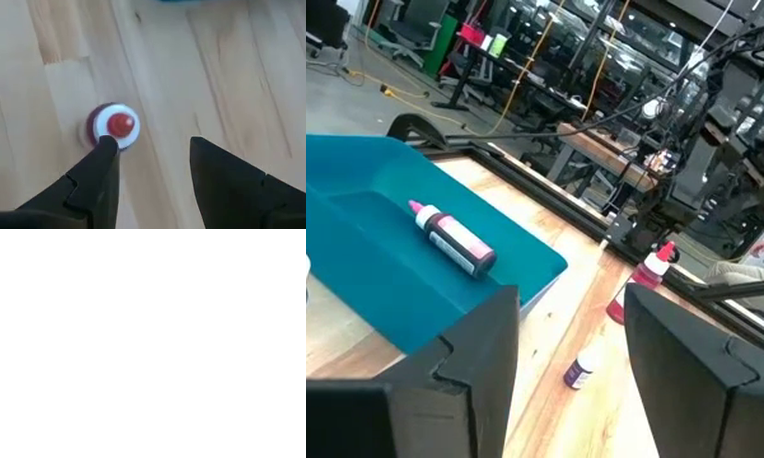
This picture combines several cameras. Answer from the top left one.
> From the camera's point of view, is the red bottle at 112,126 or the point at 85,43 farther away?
point at 85,43
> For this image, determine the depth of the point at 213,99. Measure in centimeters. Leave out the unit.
31.7
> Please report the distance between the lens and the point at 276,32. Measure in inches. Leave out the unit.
13.9
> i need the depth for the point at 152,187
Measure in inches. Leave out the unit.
11.2
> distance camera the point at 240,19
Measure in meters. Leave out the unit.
0.340
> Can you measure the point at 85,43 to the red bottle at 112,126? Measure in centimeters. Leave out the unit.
10.5
